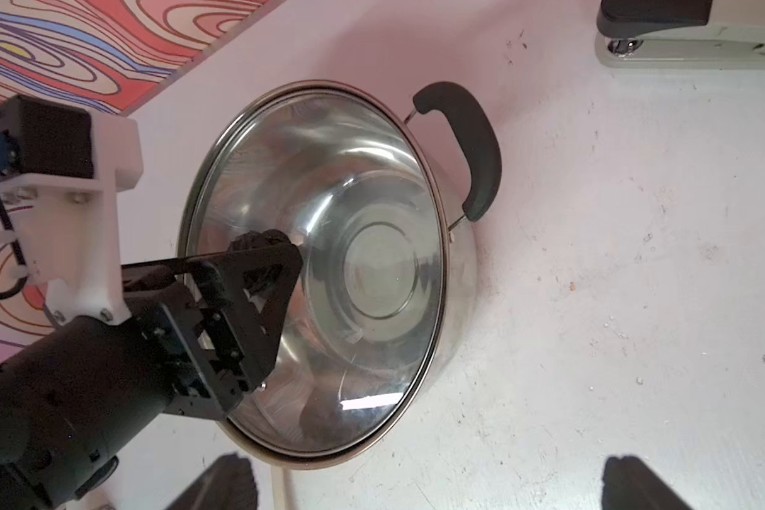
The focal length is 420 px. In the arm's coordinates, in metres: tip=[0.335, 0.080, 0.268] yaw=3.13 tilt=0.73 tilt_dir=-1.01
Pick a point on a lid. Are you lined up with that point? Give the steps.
Lid: pixel (311, 169)
Where the gripper would land if lowered vertically: (584, 353)
Gap right in the picture ~ -0.236 m
Gap up in the picture ~ 0.152 m
Picture right, in the arm's axes = (cos(yaw), sin(yaw)) = (cos(3.13), sin(3.13)) = (-1.000, 0.012)
Picture up, in the arm's axes = (-sin(yaw), cos(yaw)) = (-0.012, -1.000)
Move = gap right * picture right + gap up * picture up = -0.236 * (-1.000, 0.012) + 0.152 * (-0.012, -1.000) = (0.234, -0.155) m
Goal = tip + move = (0.335, 0.080) + (0.234, -0.155) = (0.569, -0.075) m
Length of the move = sqrt(0.234**2 + (-0.155)**2) = 0.281 m
Lined up (within 0.02 m)? 0.281 >= 0.02, so no
